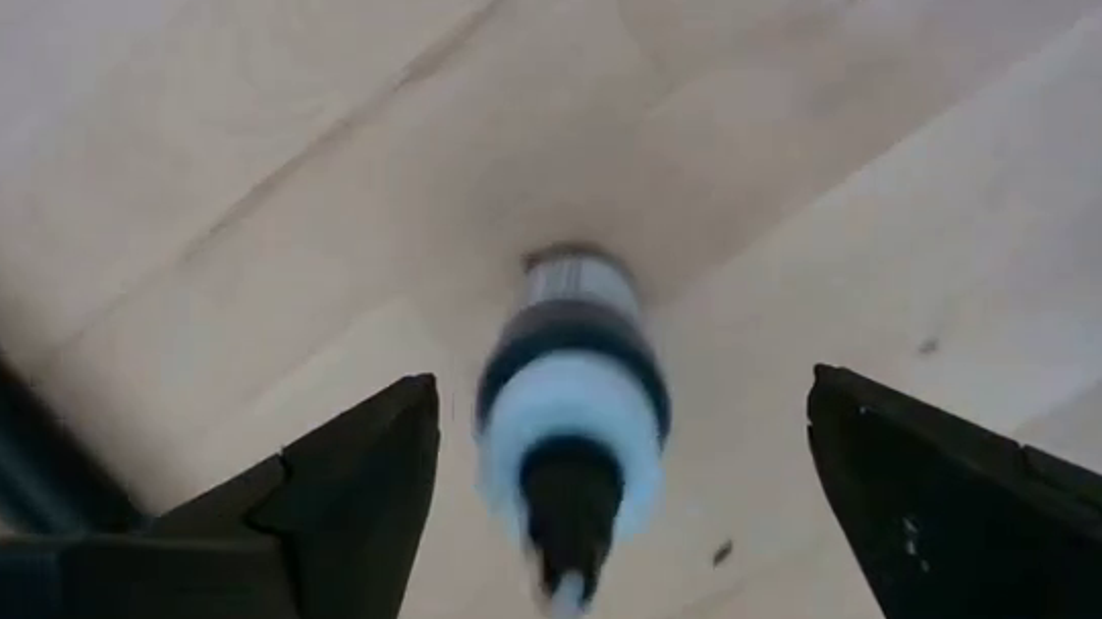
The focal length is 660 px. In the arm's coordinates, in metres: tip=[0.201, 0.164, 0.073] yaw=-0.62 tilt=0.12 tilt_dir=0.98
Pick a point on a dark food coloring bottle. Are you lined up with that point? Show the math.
Dark food coloring bottle: pixel (573, 406)
Going straight down, the gripper lands at: (613, 362)
Error right in the picture ~ -0.007 m
Error up in the picture ~ -0.005 m
Picture right, in the arm's axes = (cos(yaw), sin(yaw)) = (cos(-0.62), sin(-0.62)) = (0.814, -0.581)
Picture up, in the arm's axes = (-sin(yaw), cos(yaw)) = (0.581, 0.814)
Move = error right * picture right + error up * picture up = -0.007 * (0.814, -0.581) + (-0.005) * (0.581, 0.814) = (-0.009, 0.000) m
New position = tip + move = (0.201, 0.164) + (-0.009, 0.000) = (0.192, 0.164) m
Length of the move = sqrt((-0.009)**2 + 0.000**2) = 0.009 m
Lined up (within 0.02 m)? 0.009 < 0.02, so yes
